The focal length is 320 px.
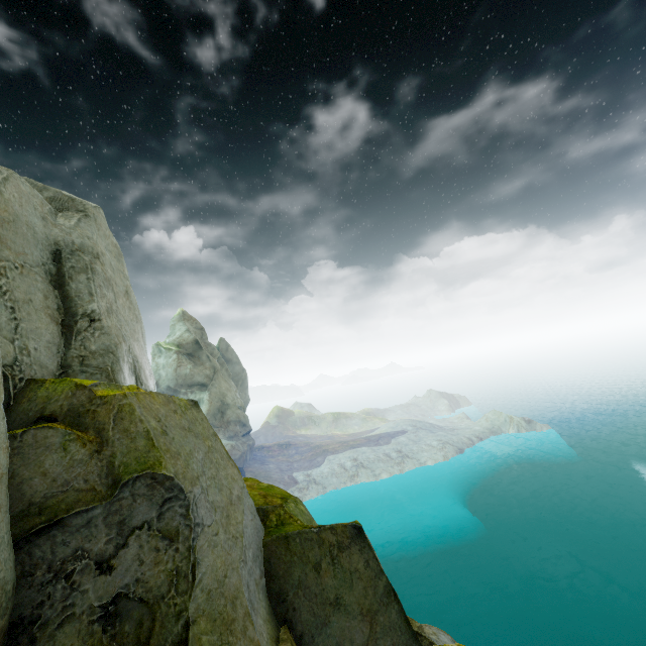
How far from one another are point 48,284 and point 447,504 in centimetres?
4352

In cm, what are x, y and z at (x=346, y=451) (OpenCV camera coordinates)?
(392, 2127, 5338)

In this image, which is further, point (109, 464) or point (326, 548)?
point (326, 548)

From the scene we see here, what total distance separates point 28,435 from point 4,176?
7.39 meters

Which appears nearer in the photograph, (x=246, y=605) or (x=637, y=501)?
(x=246, y=605)

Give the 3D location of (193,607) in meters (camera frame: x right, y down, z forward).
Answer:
(-2.46, 5.38, 6.12)

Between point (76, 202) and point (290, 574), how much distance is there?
15283 millimetres

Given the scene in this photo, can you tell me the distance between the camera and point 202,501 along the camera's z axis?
7.49 metres

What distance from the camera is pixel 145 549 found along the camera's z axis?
634cm

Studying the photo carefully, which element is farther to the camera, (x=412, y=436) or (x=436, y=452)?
(x=412, y=436)

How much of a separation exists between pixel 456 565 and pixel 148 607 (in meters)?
38.3

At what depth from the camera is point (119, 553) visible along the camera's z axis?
612cm

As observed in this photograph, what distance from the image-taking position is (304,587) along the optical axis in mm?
8703

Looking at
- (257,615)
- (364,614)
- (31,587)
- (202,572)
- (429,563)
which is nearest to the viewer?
(31,587)

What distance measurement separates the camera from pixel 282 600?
328 inches

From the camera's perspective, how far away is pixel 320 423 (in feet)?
259

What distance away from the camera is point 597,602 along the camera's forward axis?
3064cm

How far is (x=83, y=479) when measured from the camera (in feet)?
20.5

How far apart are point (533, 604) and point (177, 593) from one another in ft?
134

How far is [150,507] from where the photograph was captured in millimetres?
6664

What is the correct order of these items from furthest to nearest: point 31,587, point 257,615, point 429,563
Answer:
point 429,563 > point 257,615 > point 31,587

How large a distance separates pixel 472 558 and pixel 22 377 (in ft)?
138

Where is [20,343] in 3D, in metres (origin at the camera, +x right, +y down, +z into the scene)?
(-7.80, 0.53, 8.34)
